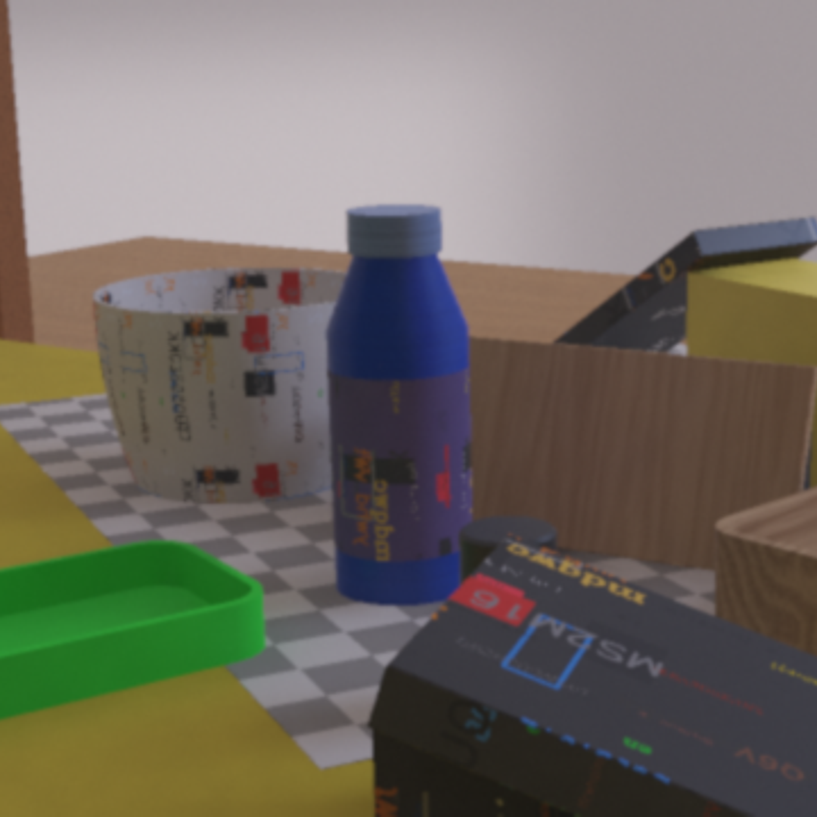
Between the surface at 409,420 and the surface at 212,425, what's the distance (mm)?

roughly 139 millimeters

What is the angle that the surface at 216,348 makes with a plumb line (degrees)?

roughly 2 deg

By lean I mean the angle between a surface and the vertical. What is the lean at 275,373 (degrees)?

roughly 5 deg

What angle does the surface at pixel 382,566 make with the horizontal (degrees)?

roughly 89 deg

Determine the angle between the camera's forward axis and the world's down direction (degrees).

roughly 77 deg

